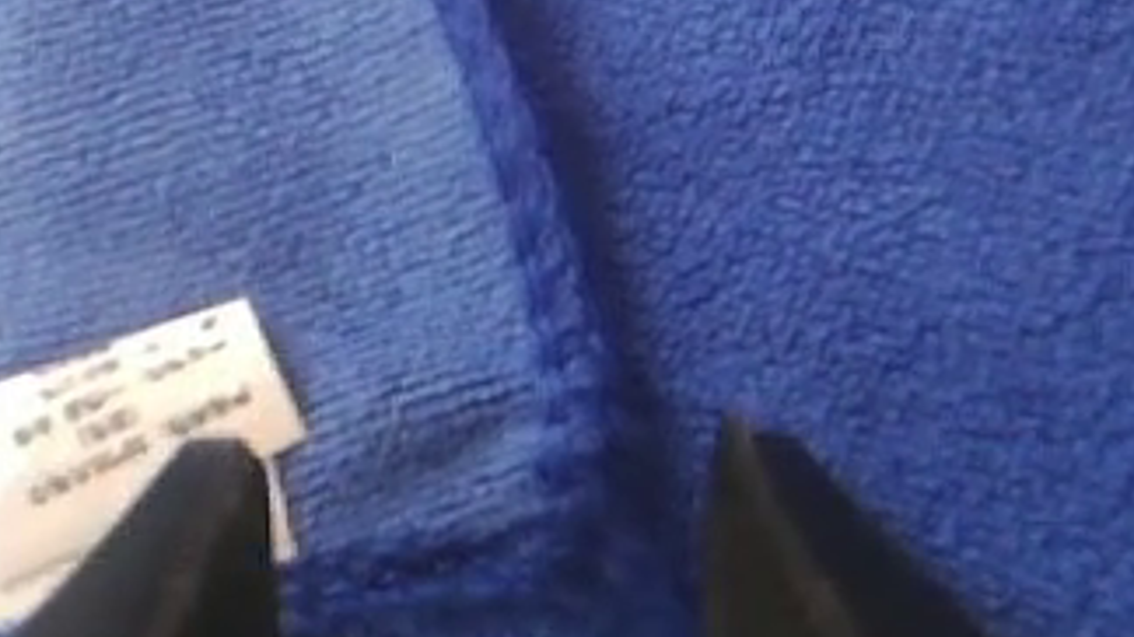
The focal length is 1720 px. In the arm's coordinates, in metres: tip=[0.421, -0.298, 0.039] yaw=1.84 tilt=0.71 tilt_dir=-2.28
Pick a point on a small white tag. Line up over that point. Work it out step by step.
Small white tag: at (36, 477)
Going straight down, the gripper lands at: (492, 559)
Gap right in the image: about -0.035 m
Gap up in the image: about 0.005 m
Image right, in the arm's axes = (cos(yaw), sin(yaw)) = (cos(1.84), sin(1.84)) = (-0.266, 0.964)
Image up, in the arm's axes = (-sin(yaw), cos(yaw)) = (-0.964, -0.266)
Move = gap right * image right + gap up * image up = -0.035 * (-0.266, 0.964) + 0.005 * (-0.964, -0.266) = (0.004, -0.035) m
New position = tip + move = (0.421, -0.298) + (0.004, -0.035) = (0.425, -0.333) m
Length of the move = sqrt(0.004^2 + (-0.035)^2) = 0.035 m
Lined up already (within 0.02 m)? 0.035 >= 0.02, so no
